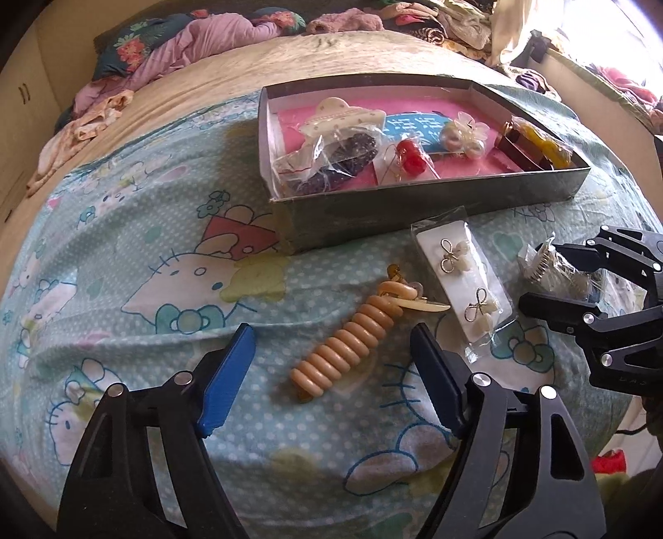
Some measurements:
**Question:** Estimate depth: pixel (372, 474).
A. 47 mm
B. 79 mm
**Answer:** B.

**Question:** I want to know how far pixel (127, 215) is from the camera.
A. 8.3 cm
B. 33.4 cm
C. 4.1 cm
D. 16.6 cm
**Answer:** D.

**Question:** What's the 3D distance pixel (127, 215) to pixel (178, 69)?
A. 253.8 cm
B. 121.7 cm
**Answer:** B.

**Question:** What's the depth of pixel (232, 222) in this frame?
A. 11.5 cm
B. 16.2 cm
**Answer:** B.

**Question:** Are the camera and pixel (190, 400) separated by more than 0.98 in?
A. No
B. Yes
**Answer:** B.

